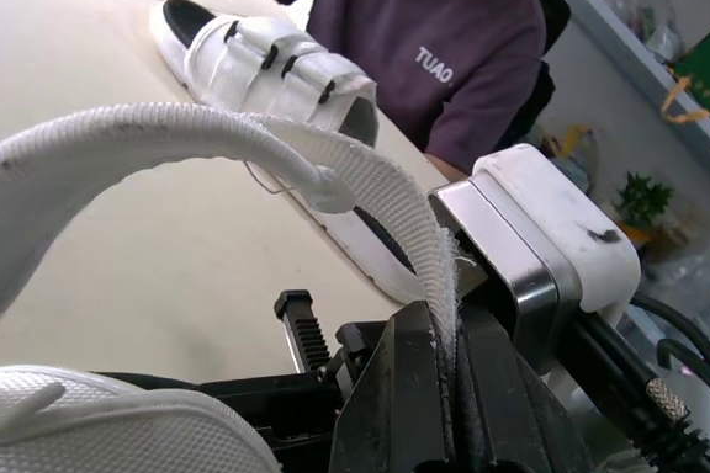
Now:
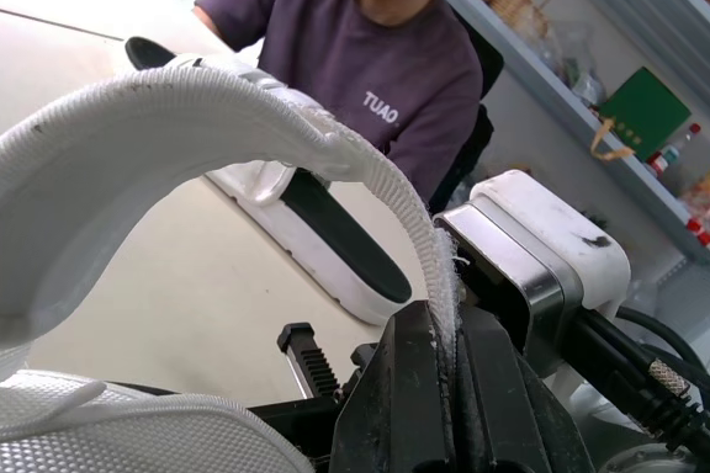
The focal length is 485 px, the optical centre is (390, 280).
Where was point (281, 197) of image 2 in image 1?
hidden
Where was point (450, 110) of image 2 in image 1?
[508, 68]
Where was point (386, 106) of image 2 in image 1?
[440, 64]
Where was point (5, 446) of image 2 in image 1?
out of view
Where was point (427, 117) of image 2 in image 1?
[483, 76]
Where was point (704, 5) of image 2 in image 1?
out of view
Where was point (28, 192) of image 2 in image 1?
out of view
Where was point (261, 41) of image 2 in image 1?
out of view
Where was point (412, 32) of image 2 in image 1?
out of view
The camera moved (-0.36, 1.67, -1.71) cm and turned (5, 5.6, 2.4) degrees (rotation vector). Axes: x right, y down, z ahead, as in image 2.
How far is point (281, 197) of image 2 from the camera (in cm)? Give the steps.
Same point in image 1: hidden, so can't triangulate
Estimated depth ≈ 31.9 cm
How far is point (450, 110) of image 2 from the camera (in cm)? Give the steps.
Same point in image 1: (508, 68)
Lens distortion: small
With the camera's turn undone = (508, 68) rotated by (-5, -5.6, -2.4) degrees = (448, 116)
Parallax in y = 116 - 110 = 6 px, too small to triangulate
Estimated depth ≈ 84.6 cm
